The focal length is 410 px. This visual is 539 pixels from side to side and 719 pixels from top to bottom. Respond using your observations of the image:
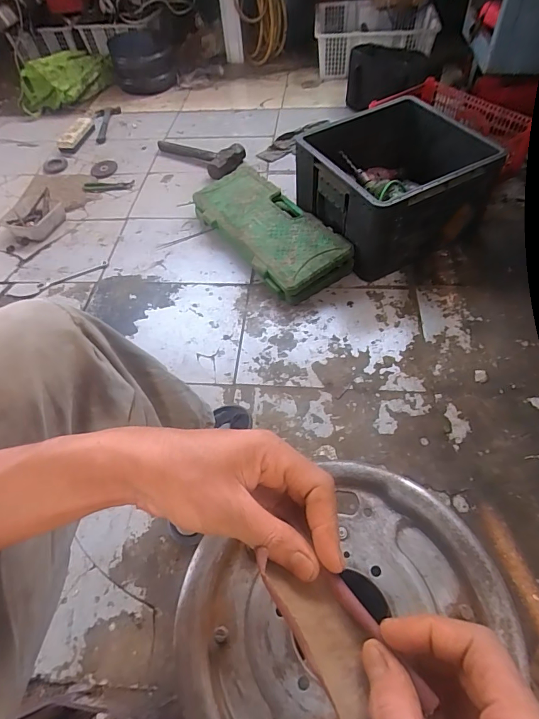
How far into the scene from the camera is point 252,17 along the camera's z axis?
1603mm

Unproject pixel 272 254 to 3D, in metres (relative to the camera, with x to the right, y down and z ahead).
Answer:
(0.008, -0.254, 0.998)

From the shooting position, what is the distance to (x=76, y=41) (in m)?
1.779

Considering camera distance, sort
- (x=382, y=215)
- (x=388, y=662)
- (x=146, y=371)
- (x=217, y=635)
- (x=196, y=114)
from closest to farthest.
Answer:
(x=388, y=662), (x=217, y=635), (x=146, y=371), (x=382, y=215), (x=196, y=114)

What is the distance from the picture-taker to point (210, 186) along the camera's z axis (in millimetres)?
1210

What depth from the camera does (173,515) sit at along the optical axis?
22.2 cm

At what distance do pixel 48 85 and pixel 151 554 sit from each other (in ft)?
6.048

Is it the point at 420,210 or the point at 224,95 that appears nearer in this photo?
the point at 420,210

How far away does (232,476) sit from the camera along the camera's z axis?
0.741 ft

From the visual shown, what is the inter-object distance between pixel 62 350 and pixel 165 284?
0.774 m

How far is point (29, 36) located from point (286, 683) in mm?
2496

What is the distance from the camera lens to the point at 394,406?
805mm

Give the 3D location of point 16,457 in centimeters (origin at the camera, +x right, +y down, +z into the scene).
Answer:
(-14.4, 5.6, 23.4)

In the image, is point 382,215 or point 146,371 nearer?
point 146,371

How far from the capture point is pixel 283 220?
106.2 cm

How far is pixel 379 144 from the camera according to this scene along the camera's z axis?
1.075 meters

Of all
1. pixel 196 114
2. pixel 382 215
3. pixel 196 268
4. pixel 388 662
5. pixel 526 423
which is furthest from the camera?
pixel 196 114

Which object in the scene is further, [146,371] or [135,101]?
[135,101]

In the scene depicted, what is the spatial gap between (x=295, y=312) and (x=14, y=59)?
84.51 inches

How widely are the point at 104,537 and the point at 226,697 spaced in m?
0.423

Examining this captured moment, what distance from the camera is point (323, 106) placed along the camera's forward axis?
1.518 metres

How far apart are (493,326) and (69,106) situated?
1863 mm

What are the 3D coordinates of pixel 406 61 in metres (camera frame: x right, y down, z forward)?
(0.446, -0.968, 1.337)
